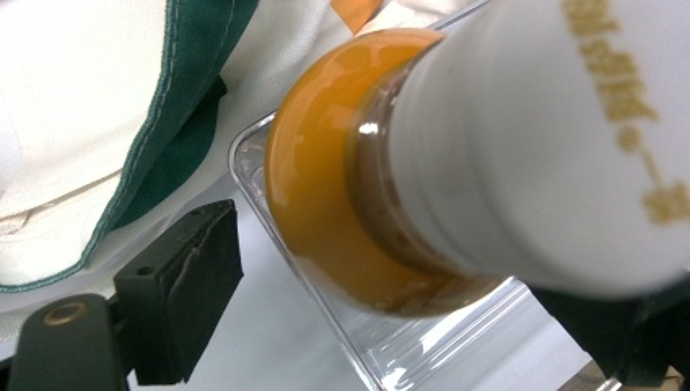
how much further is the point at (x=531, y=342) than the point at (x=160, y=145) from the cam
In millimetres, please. approximately 111 millimeters
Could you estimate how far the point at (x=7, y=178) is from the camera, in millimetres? approximately 163 millimeters
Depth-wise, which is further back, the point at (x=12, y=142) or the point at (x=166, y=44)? the point at (x=12, y=142)
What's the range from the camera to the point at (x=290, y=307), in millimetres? approximately 189 millimeters
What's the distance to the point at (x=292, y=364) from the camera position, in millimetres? approximately 188 millimeters
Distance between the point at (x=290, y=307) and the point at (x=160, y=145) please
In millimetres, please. approximately 114 millimeters
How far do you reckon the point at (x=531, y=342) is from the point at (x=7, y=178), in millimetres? approximately 296 millimeters
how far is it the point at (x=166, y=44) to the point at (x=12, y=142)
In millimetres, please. approximately 134 millimeters
